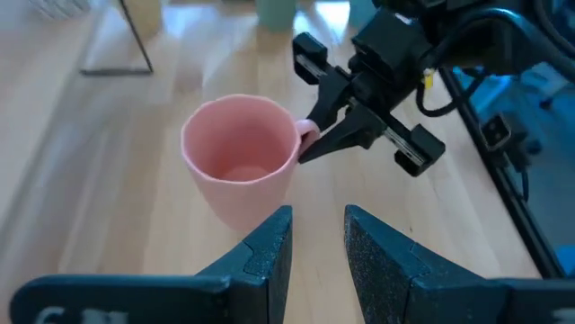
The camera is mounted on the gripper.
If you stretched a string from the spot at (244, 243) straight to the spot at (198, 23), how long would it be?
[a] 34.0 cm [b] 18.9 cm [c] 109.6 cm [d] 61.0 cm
d
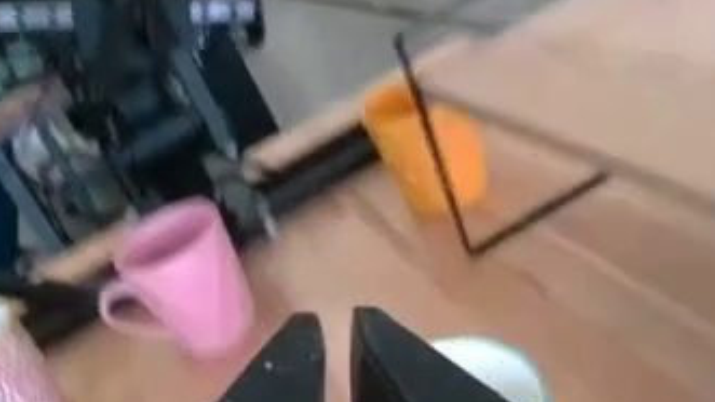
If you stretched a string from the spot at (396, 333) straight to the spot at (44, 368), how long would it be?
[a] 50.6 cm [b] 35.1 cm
a
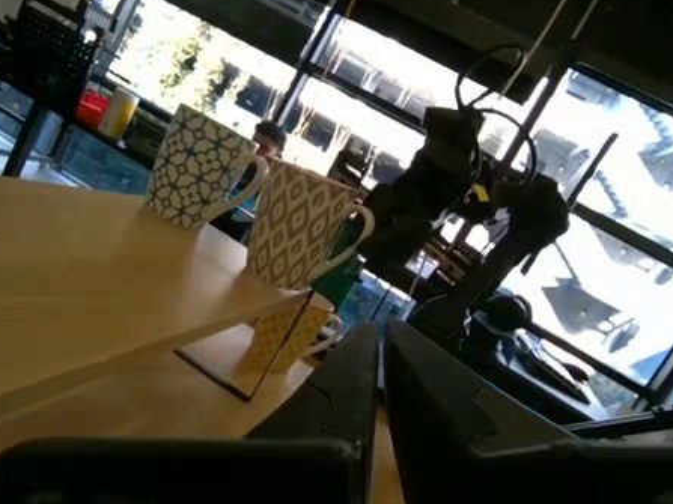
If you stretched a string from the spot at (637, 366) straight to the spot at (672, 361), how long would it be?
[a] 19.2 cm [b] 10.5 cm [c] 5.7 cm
a
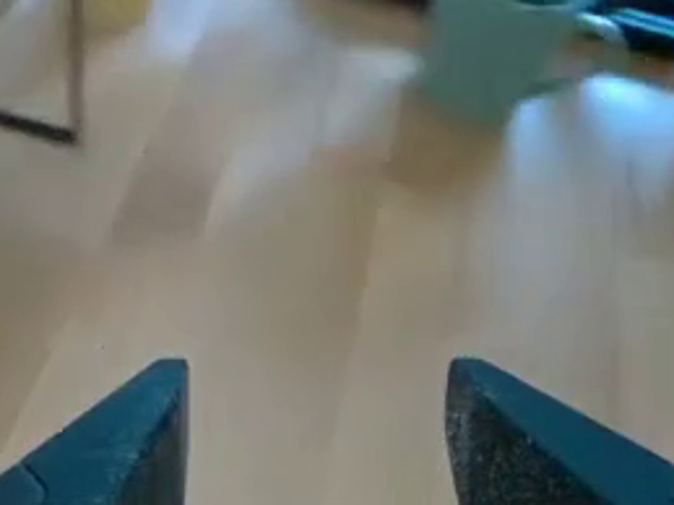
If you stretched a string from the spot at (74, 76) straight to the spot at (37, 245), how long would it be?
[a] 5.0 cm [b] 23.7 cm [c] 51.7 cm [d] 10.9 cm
d
